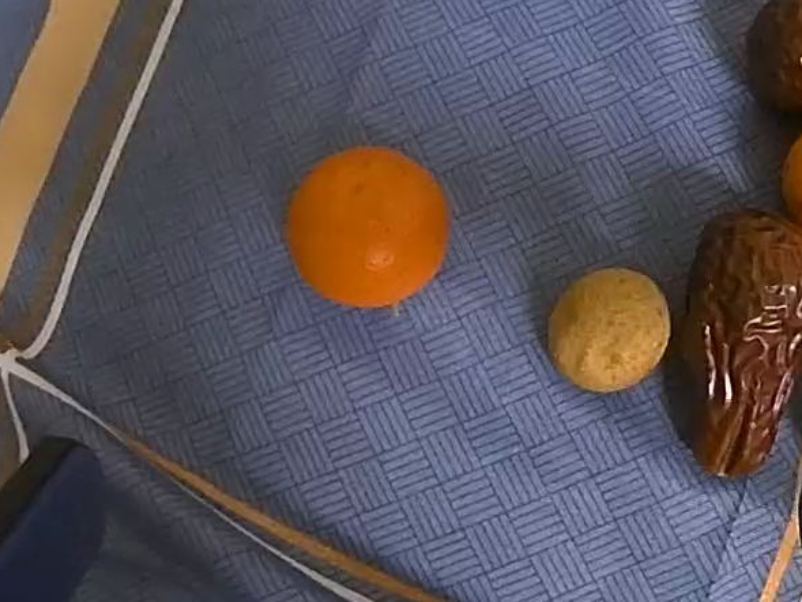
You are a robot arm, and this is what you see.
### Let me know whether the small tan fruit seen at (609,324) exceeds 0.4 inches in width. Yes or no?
Yes

